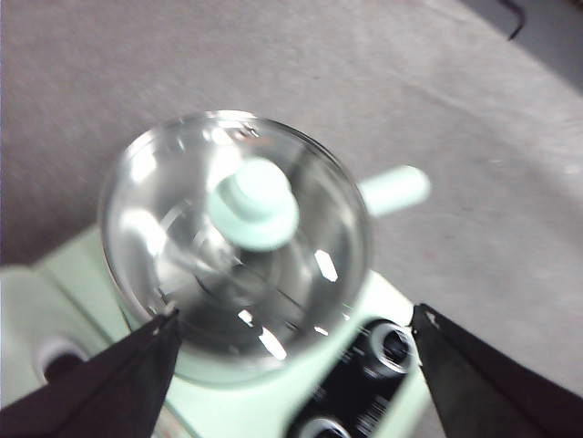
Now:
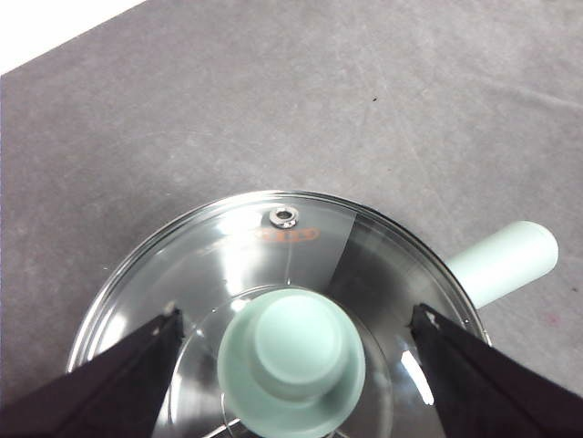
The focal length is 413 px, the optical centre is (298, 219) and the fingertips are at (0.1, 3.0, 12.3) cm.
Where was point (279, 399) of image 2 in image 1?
[246, 221]
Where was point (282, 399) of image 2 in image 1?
[249, 217]
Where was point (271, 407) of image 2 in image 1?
[240, 224]
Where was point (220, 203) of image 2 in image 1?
[207, 115]
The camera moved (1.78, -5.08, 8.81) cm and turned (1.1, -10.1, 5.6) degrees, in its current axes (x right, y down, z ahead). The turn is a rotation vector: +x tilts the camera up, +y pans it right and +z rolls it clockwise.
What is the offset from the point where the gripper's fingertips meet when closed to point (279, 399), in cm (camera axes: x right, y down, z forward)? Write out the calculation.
Same point in image 1: (246, 221)
Lens distortion: small
Corrected for the turn = (246, 221) rotated by (-1.1, 10.1, -5.6) degrees = (320, 230)
Parallax in y = 230 - 399 = -169 px
Pixels from centre = 230 - 219 = 11 px
Depth = (focal length × move down - pixels from centre × move ahead) / parallax = (413 × (-5.08) - 11 × 8.81) / (-169) = (-2098.04 - 96.91) / (-169) = -2194.95 / (-169) = 13.0 cm
Right of the camera = (x - centre x) × depth / focal length = (279 - 298) × 13.0 / 413 = -0.6 cm
Down from the camera = (y - centre y) × depth / focal length = (399 - 219) × 13.0 / 413 = 5.7 cm
From the fingertips = (right, down, depth) - fingertips = (-0.6, 5.7, 13.0) - (0.1, 3.0, 12.3) = (-0.7, 2.7, 0.7) cm
Is that point where the fingertips would close? no
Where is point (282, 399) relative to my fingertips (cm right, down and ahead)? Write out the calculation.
Same point in image 1: (249, 217)
Lens distortion: small
Corrected for the turn = (249, 217) rotated by (-1.1, 10.1, -5.6) degrees = (322, 226)
Parallax in y = 226 - 399 = -173 px
Pixels from centre = 226 - 219 = 7 px
Depth = (focal length × move down - pixels from centre × move ahead) / parallax = (413 × (-5.08) - 7 × 8.81) / (-173) = (-2098.04 - 61.67) / (-173) = -2159.71 / (-173) = 12.5 cm
Right of the camera = (x - centre x) × depth / focal length = (282 - 298) × 12.5 / 413 = -0.5 cm
Down from the camera = (y - centre y) × depth / focal length = (399 - 219) × 12.5 / 413 = 5.4 cm
From the fingertips = (right, down, depth) - fingertips = (-0.5, 5.4, 12.5) - (0.1, 3.0, 12.3) = (-0.6, 2.4, 0.2) cm
Is that point where the fingertips would close? no
